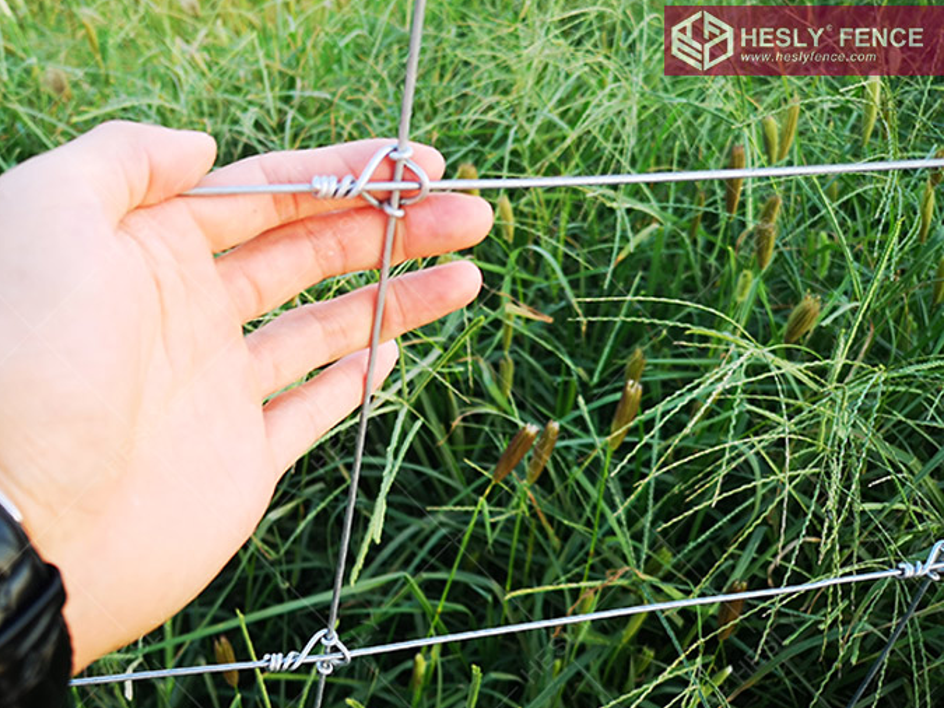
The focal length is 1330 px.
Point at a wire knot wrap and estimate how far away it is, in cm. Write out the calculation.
Pixel: (367, 175)
Endpoints: (312, 189), (427, 175)
Apparent size = √((427 − 312)² + (189 − 175)²) = 116 px
Physical size ≈ 3.1 cm
Depth = focal length × physical size ÷ apparent size = 1330 × 3.1 ÷ 116 = 35.5 cm
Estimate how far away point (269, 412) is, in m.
0.426
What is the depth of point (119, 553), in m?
0.377
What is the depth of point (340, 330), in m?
0.433
